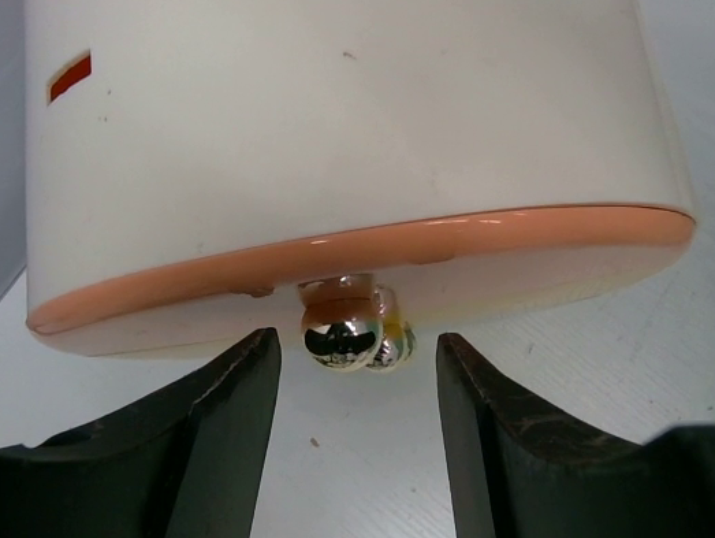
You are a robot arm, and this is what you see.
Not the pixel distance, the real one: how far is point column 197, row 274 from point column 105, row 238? approx. 2.7cm
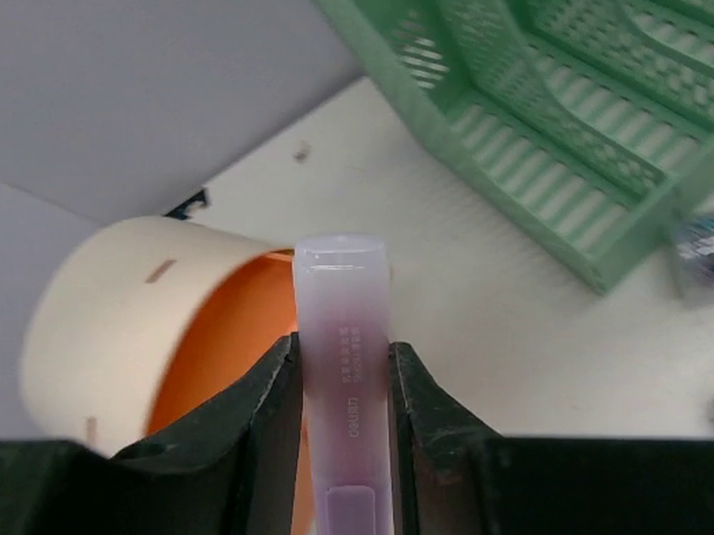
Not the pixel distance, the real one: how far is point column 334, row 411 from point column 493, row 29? approx. 36.7cm
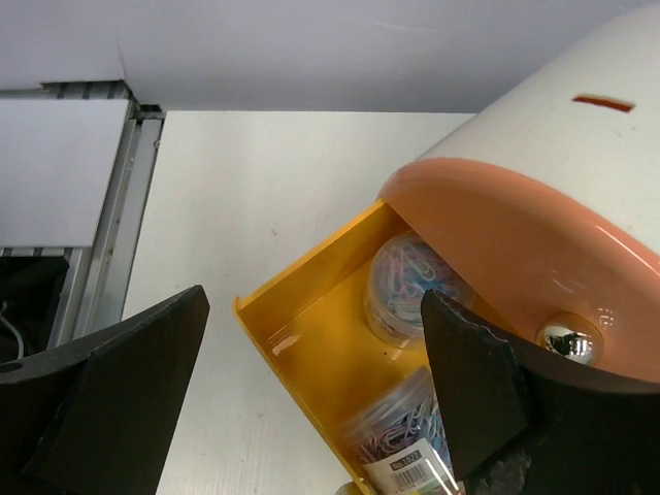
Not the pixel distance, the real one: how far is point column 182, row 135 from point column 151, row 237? approx. 12.7cm
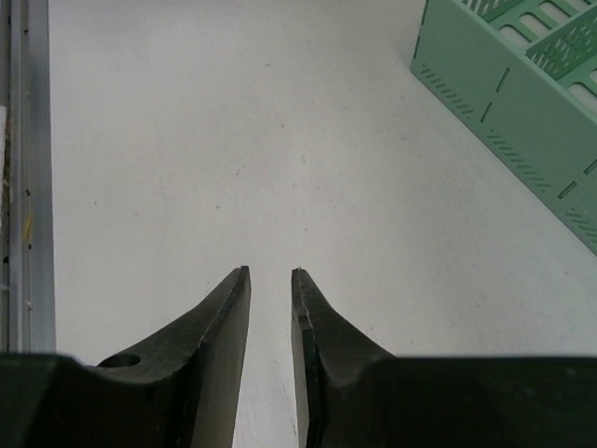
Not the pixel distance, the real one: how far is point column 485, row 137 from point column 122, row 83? approx. 31.8cm
